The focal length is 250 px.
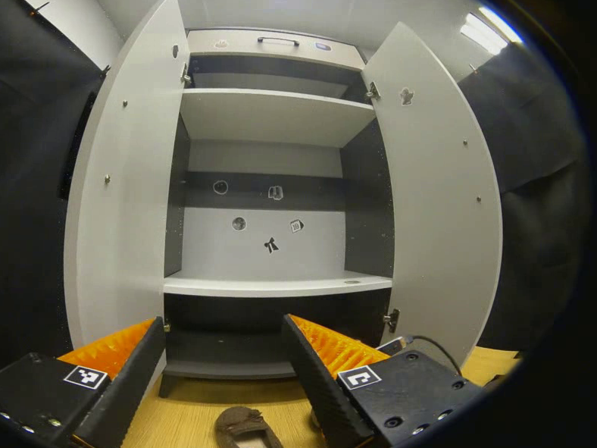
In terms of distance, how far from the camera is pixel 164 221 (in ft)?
1.133

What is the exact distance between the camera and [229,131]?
595 millimetres

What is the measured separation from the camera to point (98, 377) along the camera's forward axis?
0.161ft

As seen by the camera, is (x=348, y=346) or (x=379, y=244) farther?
(x=379, y=244)

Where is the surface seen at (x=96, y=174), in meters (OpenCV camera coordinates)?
(-0.156, -0.044, 0.137)

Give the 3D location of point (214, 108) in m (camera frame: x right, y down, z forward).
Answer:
(-0.175, -0.304, 0.472)

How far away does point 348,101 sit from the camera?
0.492 m

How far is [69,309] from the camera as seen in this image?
0.352 ft

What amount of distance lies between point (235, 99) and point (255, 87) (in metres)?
0.207

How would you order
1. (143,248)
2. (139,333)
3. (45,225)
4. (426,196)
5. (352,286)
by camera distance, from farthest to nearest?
(45,225)
(352,286)
(426,196)
(143,248)
(139,333)

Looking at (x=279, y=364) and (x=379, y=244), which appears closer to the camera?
(x=279, y=364)

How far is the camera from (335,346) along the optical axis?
0.112m

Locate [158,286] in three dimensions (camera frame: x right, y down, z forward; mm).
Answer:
(-210, 115, 319)

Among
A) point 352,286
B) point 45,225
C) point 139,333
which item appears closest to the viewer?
point 139,333

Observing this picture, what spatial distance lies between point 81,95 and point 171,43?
0.887m

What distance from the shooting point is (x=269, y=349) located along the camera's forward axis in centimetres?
48.4

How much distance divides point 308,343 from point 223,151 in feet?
2.114

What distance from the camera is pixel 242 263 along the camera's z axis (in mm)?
641

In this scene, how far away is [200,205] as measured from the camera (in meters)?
0.616

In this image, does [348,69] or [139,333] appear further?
[348,69]

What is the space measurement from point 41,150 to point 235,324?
97.0 cm

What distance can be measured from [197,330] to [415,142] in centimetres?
68.7

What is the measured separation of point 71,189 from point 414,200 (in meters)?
0.479
